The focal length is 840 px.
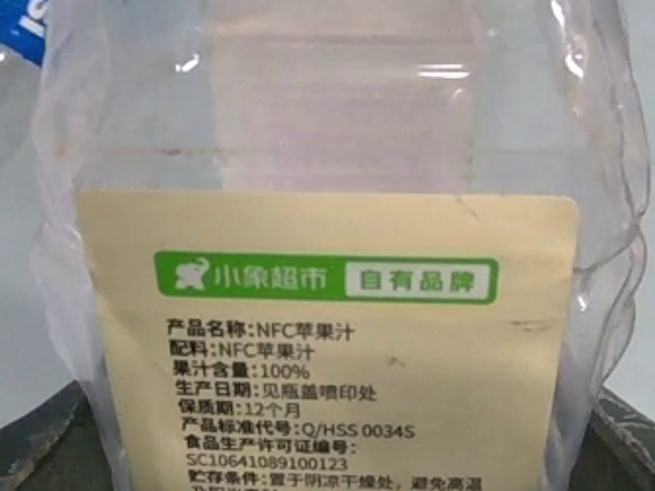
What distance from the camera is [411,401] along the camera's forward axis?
3.76 inches

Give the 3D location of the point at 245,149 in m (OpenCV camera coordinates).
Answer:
(-0.008, -0.010, 0.087)

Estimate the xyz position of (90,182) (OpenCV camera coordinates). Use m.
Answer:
(-0.024, -0.006, 0.087)

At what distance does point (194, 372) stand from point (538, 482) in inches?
1.76

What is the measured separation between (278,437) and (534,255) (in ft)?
0.122

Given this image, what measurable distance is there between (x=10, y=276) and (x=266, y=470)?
13.11 inches

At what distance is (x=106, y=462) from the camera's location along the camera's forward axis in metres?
0.108

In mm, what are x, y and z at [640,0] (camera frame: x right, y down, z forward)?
(124, -96, 328)

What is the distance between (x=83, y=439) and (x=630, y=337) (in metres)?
0.236

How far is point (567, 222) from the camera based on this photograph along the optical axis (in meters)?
0.084

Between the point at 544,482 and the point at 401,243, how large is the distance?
4.3cm

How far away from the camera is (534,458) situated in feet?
0.325

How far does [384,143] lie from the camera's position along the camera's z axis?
0.086 m

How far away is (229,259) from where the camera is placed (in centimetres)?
8.8

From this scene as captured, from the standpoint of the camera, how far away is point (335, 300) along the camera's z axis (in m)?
0.090

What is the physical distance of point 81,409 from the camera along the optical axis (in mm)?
112

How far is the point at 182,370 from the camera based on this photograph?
0.096 meters

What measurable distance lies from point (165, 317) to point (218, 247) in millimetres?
11
